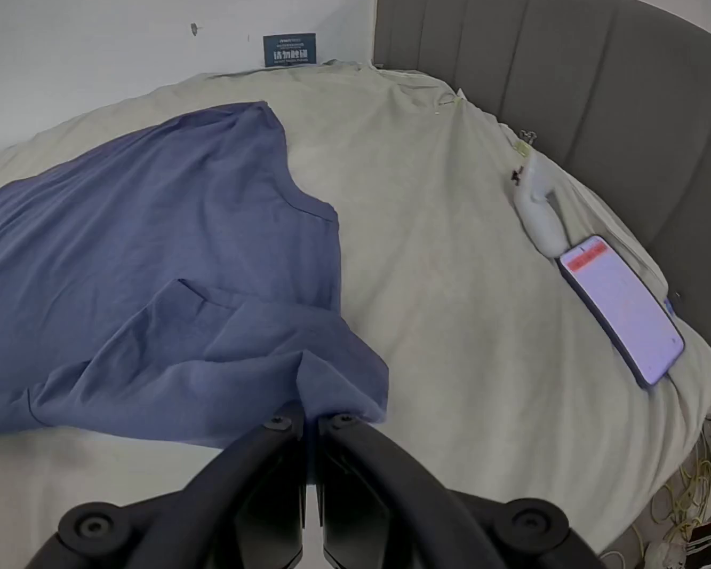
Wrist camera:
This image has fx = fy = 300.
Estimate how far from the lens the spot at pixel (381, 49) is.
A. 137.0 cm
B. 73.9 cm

B

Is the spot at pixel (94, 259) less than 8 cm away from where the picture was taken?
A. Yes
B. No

B

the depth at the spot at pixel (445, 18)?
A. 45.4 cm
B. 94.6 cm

A

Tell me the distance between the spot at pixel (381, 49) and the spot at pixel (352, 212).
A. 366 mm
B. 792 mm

B

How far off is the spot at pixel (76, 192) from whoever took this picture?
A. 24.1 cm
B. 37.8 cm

A

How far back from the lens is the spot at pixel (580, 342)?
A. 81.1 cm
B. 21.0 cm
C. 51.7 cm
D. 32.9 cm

B

